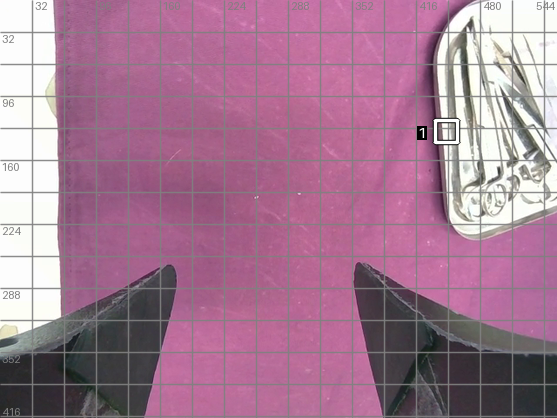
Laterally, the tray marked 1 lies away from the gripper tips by 12.0 cm to the right.
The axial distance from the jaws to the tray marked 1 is 11.4 cm.
